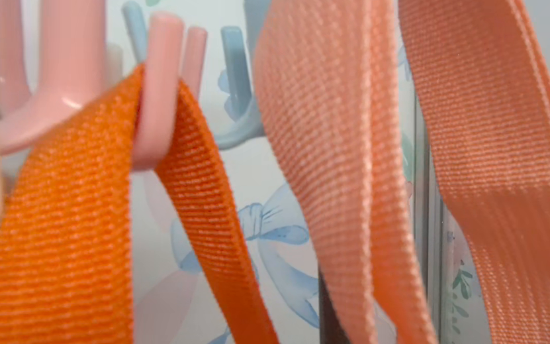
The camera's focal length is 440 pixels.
In this photo, does point (110, 77) lie less than 180 millimetres from the point the shot was taken from? Answer yes or no.
Answer:
Yes
Tell me how far into the scene point (114, 275) sits, measured from the camera.
Answer:
From the lens, point (114, 275) is about 80 millimetres away.
How much distance lies between point (110, 77) and point (507, 182), point to point?
Answer:
A straight line from point (110, 77) to point (507, 182) would be 109 millimetres long.
From where this photo was taken, how far away is point (507, 182)?
Answer:
Relative to the camera, point (507, 182) sits at a depth of 124 millimetres.
Give me the direct distance from point (464, 164) to point (25, 271).
Answer:
The estimated distance from point (25, 271) to point (464, 164) is 113 millimetres.
Point (63, 244) closer than point (464, 164)? Answer yes or no.
Answer:
Yes
Point (55, 331) and point (63, 244): distance?
Answer:
Measured in 3D, the distance from point (55, 331) to point (63, 244) is 13 millimetres.
